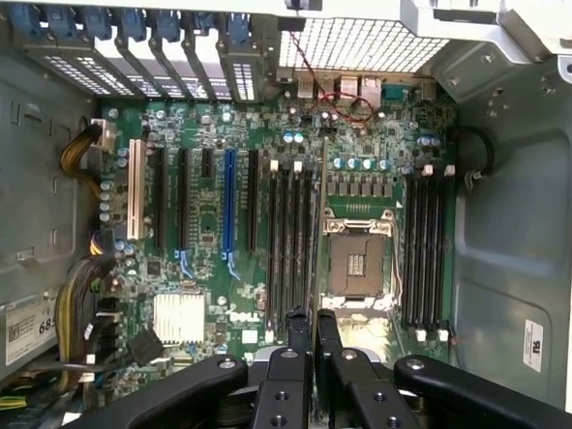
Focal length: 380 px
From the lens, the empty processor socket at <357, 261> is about thirty-five centimetres away.
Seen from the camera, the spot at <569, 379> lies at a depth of twenty-one centimetres.
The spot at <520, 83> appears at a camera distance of twenty-four centimetres.
